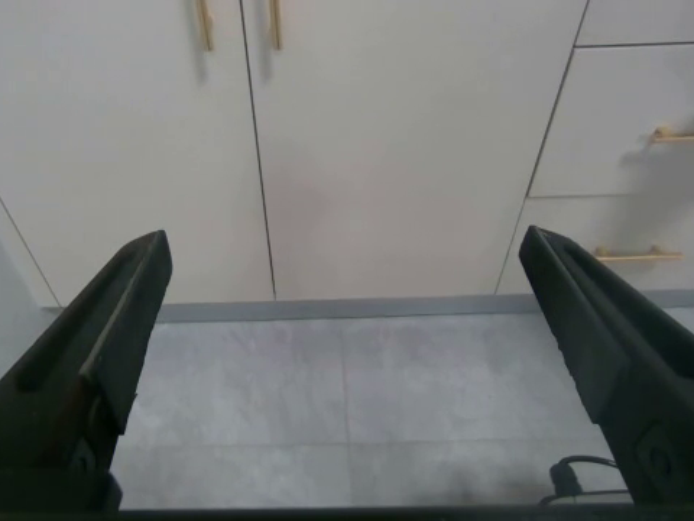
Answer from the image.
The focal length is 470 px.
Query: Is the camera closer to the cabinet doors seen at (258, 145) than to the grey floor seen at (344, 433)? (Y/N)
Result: Y.
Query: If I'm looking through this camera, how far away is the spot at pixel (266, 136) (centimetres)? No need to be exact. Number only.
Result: 65
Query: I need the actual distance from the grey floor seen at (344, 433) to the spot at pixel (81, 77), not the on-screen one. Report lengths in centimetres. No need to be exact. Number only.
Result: 68
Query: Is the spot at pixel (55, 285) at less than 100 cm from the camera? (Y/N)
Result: Y.
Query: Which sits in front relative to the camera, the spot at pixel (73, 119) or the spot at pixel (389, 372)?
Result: spot at pixel (73, 119)
